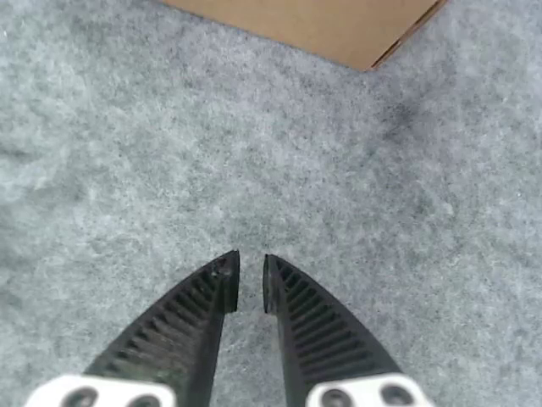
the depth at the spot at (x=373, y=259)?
About 21.5 centimeters.
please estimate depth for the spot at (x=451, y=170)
About 22.8 centimeters.
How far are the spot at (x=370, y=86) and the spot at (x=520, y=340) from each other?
About 17.4 centimeters.
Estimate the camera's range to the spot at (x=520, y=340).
About 22.8 centimeters.
